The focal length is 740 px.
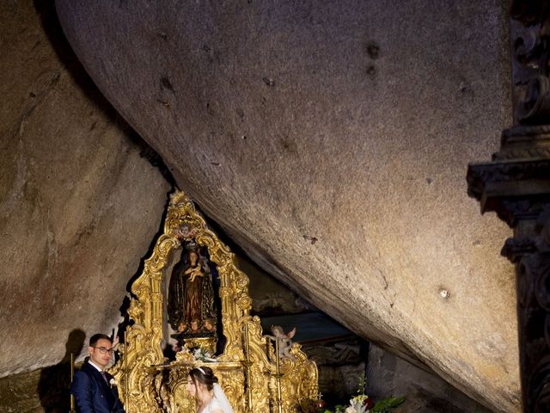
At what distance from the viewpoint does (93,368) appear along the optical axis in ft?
16.0

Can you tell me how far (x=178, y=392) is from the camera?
542cm

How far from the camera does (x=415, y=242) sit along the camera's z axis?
320 centimetres

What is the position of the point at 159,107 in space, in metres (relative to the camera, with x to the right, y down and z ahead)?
(-0.62, -0.53, 3.93)

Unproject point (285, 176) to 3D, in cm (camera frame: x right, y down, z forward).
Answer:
(5, -14, 358)

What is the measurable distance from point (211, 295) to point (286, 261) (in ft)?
4.78

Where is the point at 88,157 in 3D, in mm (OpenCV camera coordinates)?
(-1249, -326, 4949)

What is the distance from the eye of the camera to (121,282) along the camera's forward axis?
5840mm

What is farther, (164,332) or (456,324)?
(164,332)

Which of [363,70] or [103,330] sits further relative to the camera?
[103,330]

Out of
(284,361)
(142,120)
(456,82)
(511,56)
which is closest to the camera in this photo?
(511,56)

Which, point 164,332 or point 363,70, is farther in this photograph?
point 164,332

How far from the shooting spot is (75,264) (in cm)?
518

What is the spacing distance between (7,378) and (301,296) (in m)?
2.52

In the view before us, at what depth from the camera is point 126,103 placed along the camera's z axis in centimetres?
414

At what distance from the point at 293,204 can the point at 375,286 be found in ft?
1.86

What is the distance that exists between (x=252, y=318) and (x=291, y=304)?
1300 mm

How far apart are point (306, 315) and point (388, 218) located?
3563 mm

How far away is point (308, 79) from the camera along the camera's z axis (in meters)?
3.21

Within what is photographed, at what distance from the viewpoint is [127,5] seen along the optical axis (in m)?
3.56

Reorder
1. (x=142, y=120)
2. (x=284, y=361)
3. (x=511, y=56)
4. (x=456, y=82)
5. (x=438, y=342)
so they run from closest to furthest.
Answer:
(x=511, y=56) → (x=456, y=82) → (x=438, y=342) → (x=142, y=120) → (x=284, y=361)

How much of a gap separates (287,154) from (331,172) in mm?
261

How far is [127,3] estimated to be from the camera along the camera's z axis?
3549mm
